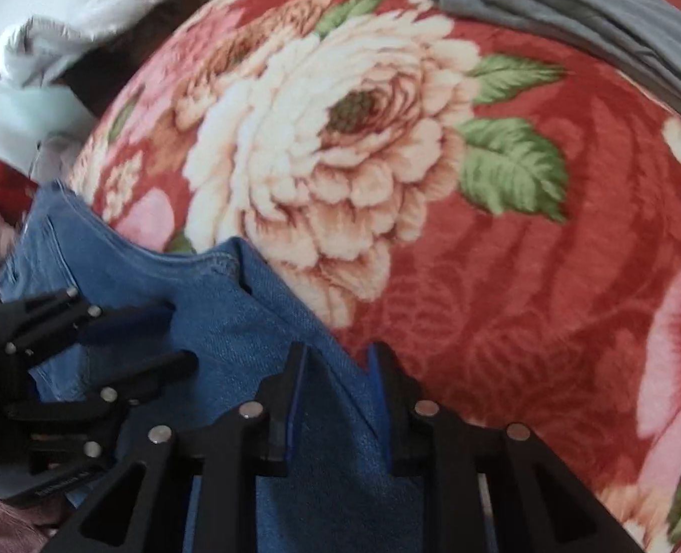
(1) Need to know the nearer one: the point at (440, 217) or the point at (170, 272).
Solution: the point at (440, 217)
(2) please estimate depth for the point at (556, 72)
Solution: 0.109 m
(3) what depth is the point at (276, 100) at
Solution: 0.163 m
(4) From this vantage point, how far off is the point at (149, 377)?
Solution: 0.117 m
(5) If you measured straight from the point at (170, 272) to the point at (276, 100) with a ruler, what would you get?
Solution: 0.119 m
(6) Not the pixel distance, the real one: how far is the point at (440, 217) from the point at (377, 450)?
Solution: 0.094 m
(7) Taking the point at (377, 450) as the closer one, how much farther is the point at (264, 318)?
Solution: 0.026 m
